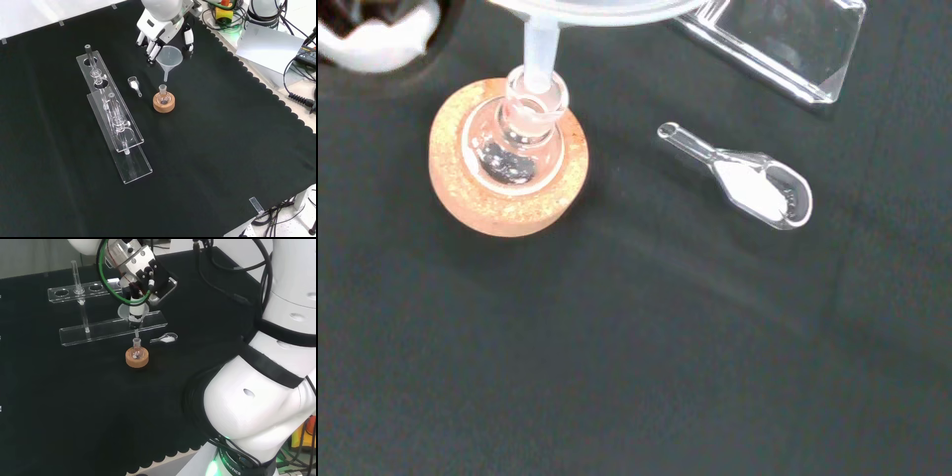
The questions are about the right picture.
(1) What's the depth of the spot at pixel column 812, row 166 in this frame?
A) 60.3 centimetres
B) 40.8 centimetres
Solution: B)
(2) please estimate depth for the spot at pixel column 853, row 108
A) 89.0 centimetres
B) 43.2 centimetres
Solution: B)
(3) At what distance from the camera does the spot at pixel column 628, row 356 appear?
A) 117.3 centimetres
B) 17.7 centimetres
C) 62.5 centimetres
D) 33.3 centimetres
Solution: D)
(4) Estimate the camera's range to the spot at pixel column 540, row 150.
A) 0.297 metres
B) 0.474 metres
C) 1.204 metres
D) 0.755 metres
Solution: A)
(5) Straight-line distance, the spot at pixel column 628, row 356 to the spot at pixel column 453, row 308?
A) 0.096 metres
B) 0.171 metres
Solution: A)
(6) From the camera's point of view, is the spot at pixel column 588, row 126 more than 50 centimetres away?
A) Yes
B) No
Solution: B)
